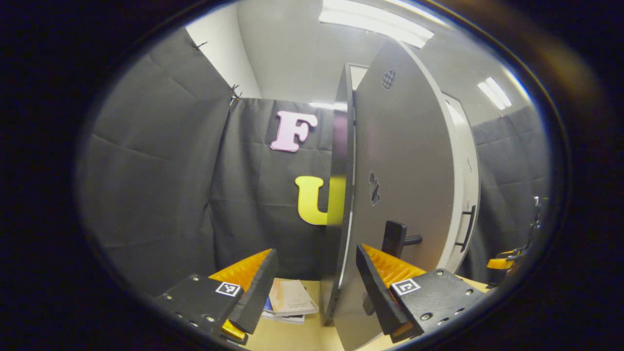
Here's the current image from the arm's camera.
From the camera, how far is the spot at (351, 152)? Answer in cm. Roughly is fine. Number only. -> 37
Which of the two, the spot at (370, 270) or the spot at (285, 222), is further from the camera? -> spot at (285, 222)
The spot at (247, 269) is how far from the camera? Answer in cm. Roughly is fine. Number only. -> 9
So how far away from us is the spot at (375, 271) in this picture? Answer in cm. Roughly is fine. Number only. -> 9
I want to know how far the spot at (184, 178) is from the camera. Answer in cm. Roughly is fine. Number only. -> 54
distance camera the spot at (281, 220)
Answer in cm. Roughly is fine. Number only. -> 85
Please give distance of the spot at (184, 178) from the spot at (281, 220). Answer in cm. Roughly is fine. Number only. -> 59
